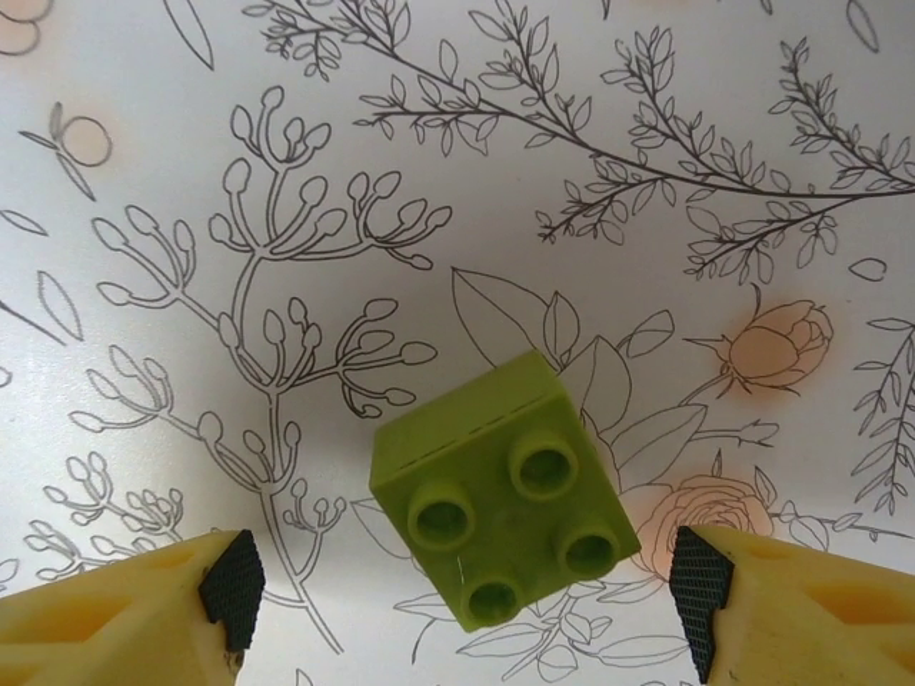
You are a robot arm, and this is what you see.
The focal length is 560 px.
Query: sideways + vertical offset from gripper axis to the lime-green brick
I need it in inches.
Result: Move the gripper 0.1 inches right and 0.8 inches up.
